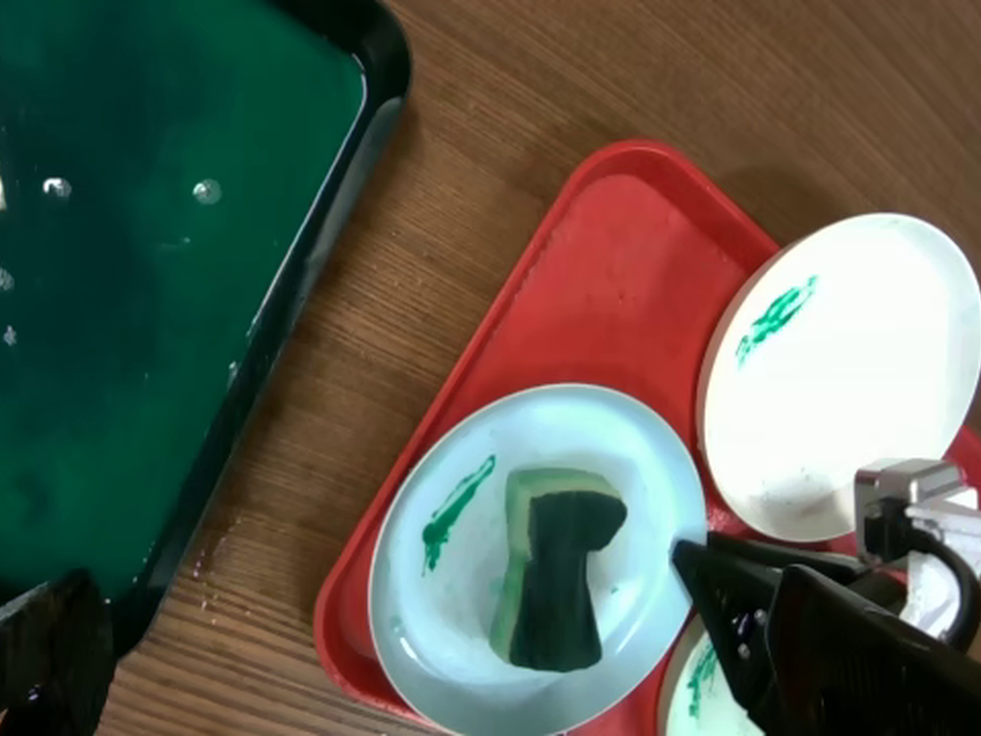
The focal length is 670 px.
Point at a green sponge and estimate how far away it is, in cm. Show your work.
Pixel: (565, 501)
Edges: (548, 668), (569, 471)
Size in the image = √((569 - 548)² + (668 - 471)²) = 198 px
Real size ≈ 9.3 cm
Depth = focal length · real size / size in the image = 670 · 9.3 / 198 = 31.5 cm
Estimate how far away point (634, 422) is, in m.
0.338
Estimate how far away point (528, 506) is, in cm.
30.5
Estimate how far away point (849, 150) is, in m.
0.378
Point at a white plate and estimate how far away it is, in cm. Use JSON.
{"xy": [569, 426], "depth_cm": 33.3}
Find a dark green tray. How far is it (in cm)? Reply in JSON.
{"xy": [37, 336], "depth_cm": 25.2}
